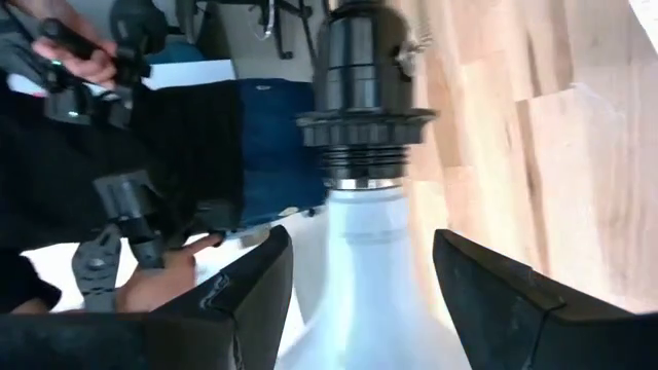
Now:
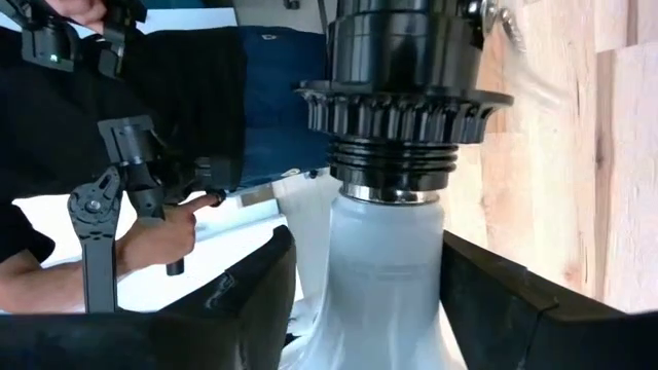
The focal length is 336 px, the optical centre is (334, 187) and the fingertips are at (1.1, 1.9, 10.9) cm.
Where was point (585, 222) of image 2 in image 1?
[529, 239]
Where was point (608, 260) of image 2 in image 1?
[551, 272]
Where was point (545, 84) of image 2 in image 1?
[484, 128]
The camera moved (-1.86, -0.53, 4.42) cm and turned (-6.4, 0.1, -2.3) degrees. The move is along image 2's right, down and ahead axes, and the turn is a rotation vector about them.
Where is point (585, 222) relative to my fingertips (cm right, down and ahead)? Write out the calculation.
Match in image 1: (529, 239)
Lens distortion: small
With the camera's turn undone = (529, 239) rotated by (6.4, -0.1, 2.3) degrees = (524, 209)
Shift in x = 524 - 585 = -61 px
Pixels from centre = 524 - 334 = 190 px
Depth = (focal length * move right - pixels from centre * move ahead) / shift = (336 * (-1.86) - 190 * 4.42) / (-61) = (-624.96 - 839.8) / (-61) = -1464.76 / (-61) = 24.0 cm
Right of the camera ≈ 18.2 cm
Down from the camera ≈ 2.6 cm
From the fingertips = (right, down, depth) - fingertips = (18.2, 2.6, 24.0) - (1.1, 1.9, 10.9) = (17.1, 0.7, 13.1) cm
Is that point where the fingertips would close? no
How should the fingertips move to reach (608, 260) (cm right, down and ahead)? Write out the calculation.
Match in image 1: (551, 272)
Lens distortion: small
With the camera's turn undone = (551, 272) rotated by (6.4, -0.1, 2.3) degrees = (542, 241)
Shift in x = 542 - 608 = -66 px
Pixels from centre = 542 - 334 = 208 px
Depth = (focal length * move right - pixels from centre * move ahead) / shift = (336 * (-1.86) - 208 * 4.42) / (-66) = (-624.96 - 919.36) / (-66) = -1544.32 / (-66) = 23.4 cm
Right of the camera ≈ 19.3 cm
Down from the camera ≈ 5.2 cm
From the fingertips = (right, down, depth) - fingertips = (19.3, 5.2, 23.4) - (1.1, 1.9, 10.9) = (18.2, 3.3, 12.5) cm
Is that point where the fingertips would close? no
